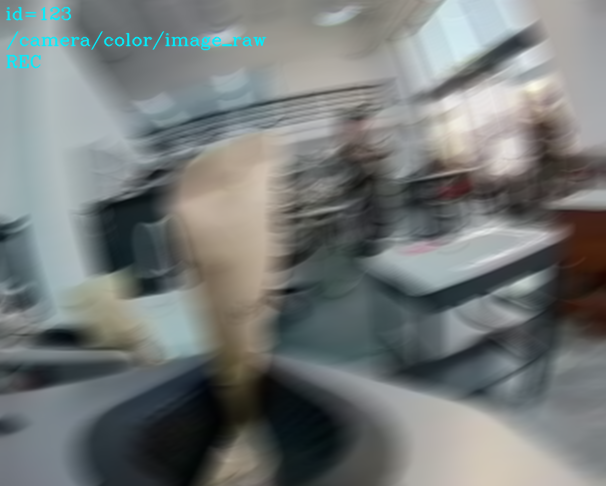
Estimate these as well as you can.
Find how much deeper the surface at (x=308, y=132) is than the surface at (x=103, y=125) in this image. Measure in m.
The gap is 3.60 m.

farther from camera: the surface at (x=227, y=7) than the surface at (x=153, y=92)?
No

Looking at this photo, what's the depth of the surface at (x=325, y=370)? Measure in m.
I'd estimate 0.09 m.

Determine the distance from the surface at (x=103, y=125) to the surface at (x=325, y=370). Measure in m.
It comes to 3.72 m.

